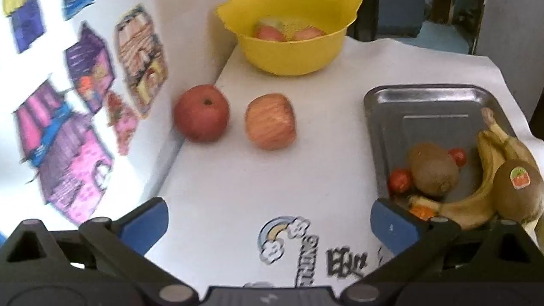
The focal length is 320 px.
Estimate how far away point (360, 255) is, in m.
0.265
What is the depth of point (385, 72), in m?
0.484
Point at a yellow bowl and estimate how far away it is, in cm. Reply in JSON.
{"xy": [308, 1], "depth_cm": 52.7}
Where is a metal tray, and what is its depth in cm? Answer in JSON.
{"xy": [404, 115], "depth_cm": 40.0}
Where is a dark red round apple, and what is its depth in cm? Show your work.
Location: (201, 111)
Endpoints: (173, 113), (229, 113)
Size in the image = 229 - 173 = 56 px
True size ~ 6.7 cm
Distance = focal length * true size / size in the image = 320 * 6.7 / 56 = 38.3 cm
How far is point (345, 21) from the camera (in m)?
0.476
